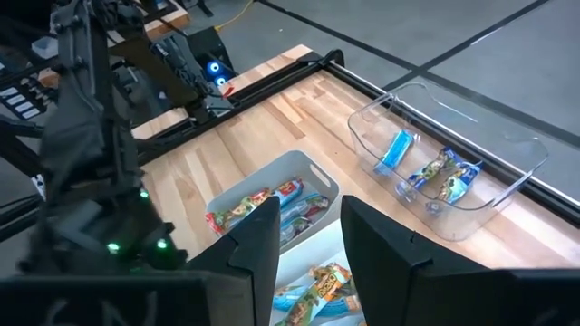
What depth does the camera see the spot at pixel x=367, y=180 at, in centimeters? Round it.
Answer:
Roughly 55 cm.
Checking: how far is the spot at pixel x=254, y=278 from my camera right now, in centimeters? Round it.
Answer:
Estimated at 6 cm.
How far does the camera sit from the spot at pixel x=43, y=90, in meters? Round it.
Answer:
I'd estimate 1.47 m.
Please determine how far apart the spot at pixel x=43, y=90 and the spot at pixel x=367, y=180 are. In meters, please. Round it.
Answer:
Just about 1.71 m.
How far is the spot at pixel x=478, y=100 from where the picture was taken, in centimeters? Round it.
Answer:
About 181 cm from the camera.
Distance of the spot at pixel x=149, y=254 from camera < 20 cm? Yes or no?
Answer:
No.
